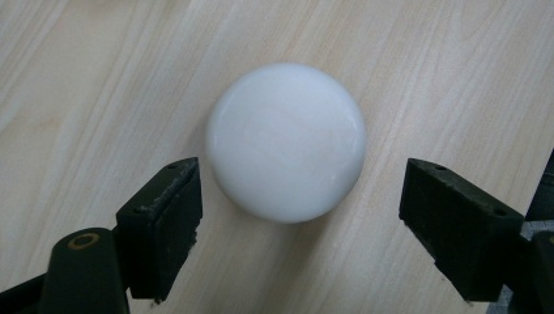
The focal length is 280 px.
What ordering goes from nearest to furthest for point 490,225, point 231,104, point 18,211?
point 490,225 < point 231,104 < point 18,211

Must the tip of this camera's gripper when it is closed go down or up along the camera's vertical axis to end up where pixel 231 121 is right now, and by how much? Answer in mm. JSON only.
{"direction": "up", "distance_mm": 21}

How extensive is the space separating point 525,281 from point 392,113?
99 millimetres

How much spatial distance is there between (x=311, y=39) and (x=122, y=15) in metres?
0.098

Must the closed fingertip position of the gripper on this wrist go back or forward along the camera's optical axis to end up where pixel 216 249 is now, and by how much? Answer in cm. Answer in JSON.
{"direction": "forward", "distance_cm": 2.6}

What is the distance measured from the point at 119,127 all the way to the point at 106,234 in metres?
0.092

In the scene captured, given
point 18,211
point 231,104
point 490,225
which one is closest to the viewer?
point 490,225

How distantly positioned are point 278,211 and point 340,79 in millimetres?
79

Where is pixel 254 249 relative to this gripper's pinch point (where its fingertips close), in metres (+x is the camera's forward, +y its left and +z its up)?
(0.026, 0.021, -0.038)

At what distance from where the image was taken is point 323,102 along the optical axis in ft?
0.358

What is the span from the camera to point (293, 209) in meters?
0.107

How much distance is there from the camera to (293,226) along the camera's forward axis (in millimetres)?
141

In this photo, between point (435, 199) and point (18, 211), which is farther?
point (18, 211)

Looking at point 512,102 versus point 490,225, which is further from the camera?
point 512,102

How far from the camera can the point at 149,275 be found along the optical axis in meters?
0.068

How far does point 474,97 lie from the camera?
0.485ft

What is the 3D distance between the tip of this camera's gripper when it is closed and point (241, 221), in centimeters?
4.6

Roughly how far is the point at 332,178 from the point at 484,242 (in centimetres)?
5.2

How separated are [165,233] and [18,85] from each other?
13.4 cm

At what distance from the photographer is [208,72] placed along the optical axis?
5.67 inches

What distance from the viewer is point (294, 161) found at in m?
0.107

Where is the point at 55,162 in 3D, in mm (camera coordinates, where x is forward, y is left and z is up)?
(139, 110, -3)

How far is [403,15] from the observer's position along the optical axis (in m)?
0.149

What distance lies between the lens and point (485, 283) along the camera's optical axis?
0.068 meters

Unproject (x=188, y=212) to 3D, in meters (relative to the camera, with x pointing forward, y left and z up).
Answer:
(0.083, 0.026, -0.016)

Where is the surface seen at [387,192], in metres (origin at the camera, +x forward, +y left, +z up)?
(0.143, -0.056, -0.018)
